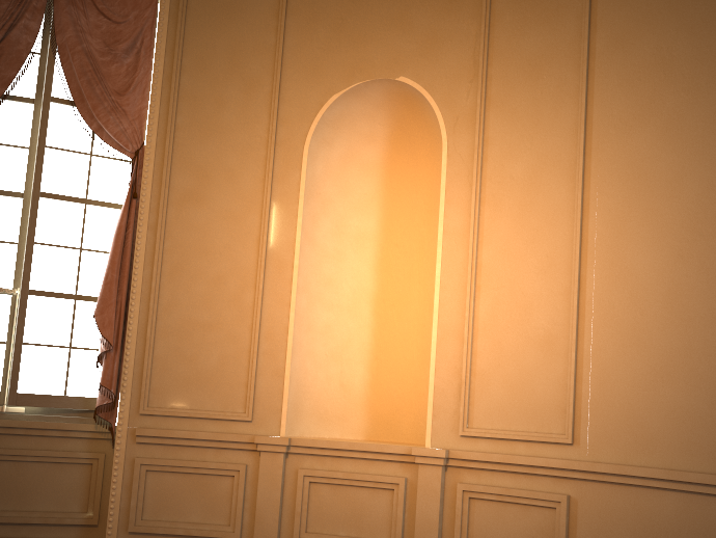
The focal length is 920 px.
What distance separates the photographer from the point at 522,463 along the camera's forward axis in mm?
4855

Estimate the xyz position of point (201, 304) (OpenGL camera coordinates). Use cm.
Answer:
(-98, -23, -583)

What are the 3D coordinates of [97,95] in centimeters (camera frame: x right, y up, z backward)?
(-165, 110, -599)

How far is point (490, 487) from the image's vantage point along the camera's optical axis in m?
4.97

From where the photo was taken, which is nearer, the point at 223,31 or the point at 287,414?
the point at 287,414

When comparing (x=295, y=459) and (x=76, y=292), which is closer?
(x=295, y=459)

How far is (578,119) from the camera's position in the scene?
16.5 feet

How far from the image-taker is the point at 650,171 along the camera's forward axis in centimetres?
462

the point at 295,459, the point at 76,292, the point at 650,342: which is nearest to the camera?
the point at 650,342

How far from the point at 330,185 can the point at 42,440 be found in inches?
95.6

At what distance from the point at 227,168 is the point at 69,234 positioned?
1091 mm

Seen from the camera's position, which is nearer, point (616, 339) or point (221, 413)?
point (616, 339)

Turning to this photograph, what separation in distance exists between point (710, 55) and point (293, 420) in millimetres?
3166

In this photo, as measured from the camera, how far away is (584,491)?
462 cm

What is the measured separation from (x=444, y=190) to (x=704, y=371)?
1.94m

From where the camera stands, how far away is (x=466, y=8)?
5624 mm

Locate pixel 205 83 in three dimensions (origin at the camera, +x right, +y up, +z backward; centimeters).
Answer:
(-98, 119, -606)

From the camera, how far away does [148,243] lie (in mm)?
5901

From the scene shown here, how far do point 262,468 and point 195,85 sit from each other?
2482mm

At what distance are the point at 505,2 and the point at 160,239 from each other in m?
2.57

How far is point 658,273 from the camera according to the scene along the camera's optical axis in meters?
4.49

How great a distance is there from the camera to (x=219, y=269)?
19.2 feet

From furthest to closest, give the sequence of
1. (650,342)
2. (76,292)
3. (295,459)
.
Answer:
1. (76,292)
2. (295,459)
3. (650,342)
